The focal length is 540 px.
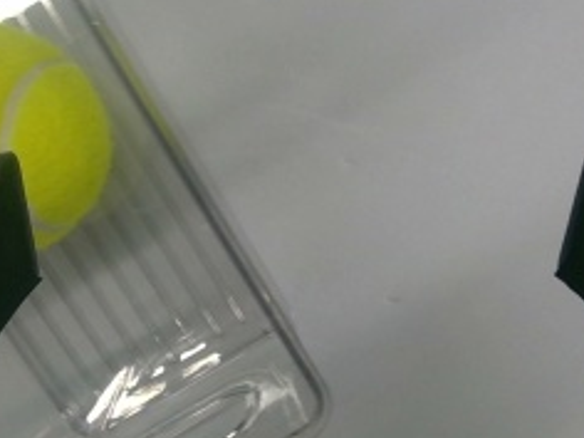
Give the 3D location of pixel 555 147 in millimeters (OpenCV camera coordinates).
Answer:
(101, -28, 208)

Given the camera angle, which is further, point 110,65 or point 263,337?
point 263,337

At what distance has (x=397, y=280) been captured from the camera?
208 mm

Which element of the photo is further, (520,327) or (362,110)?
(520,327)

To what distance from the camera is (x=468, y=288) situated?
0.697ft

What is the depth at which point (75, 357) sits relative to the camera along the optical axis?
0.197 metres

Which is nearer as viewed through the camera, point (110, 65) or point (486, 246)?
point (110, 65)

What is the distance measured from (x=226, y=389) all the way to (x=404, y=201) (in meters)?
0.099

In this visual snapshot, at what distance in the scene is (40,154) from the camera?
12.8cm

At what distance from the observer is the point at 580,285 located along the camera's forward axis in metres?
0.092

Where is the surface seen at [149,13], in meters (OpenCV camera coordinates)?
(-0.050, -0.071, 0.182)

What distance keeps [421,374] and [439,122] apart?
9.9 cm

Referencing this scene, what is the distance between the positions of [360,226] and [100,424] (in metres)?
0.124

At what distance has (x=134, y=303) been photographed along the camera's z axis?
0.197 metres

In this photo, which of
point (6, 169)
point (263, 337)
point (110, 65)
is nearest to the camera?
point (6, 169)

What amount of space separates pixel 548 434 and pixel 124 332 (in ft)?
0.579

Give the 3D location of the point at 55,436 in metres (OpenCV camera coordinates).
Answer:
(-0.089, 0.082, 0.200)

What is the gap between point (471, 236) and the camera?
0.209m

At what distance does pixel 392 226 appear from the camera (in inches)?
8.06

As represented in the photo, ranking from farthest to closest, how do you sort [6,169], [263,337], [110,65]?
[263,337]
[110,65]
[6,169]

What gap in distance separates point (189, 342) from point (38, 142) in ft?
0.334

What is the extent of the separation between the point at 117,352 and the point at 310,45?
0.437 ft

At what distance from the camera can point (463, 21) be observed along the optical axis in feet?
0.644
